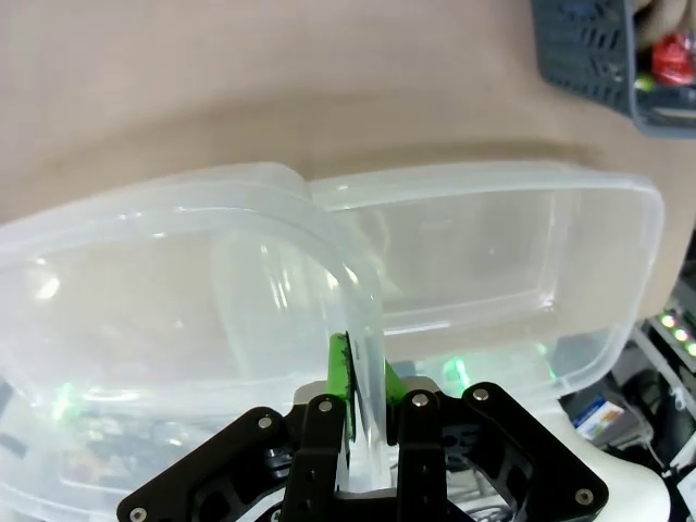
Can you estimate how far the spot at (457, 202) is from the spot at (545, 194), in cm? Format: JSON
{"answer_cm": 8.8}
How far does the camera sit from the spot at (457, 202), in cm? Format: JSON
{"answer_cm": 32.1}
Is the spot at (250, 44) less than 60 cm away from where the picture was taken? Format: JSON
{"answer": true}
